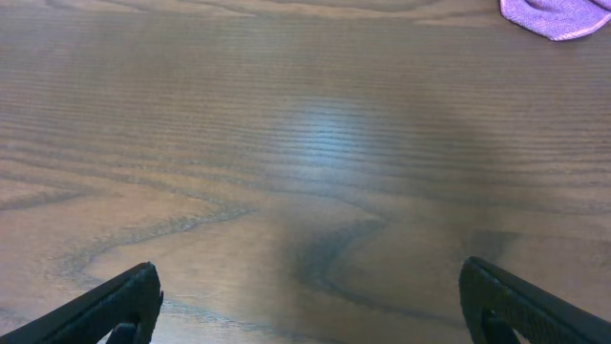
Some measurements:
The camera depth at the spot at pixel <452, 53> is 246mm.
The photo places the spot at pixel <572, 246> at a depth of 175mm.
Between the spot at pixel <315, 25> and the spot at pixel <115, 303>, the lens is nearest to the spot at pixel <115, 303>.
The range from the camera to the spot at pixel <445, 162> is 202mm.
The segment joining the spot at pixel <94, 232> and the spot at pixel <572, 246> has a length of 282mm.
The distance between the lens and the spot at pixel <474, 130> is 213mm.
